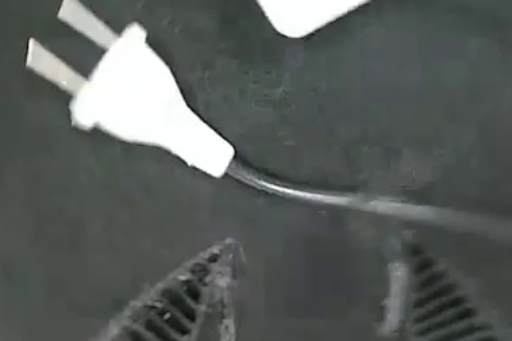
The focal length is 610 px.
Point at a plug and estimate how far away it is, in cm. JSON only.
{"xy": [131, 98], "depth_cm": 15.9}
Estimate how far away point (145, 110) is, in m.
0.16
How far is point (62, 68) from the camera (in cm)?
15.5
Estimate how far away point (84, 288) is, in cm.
18.1
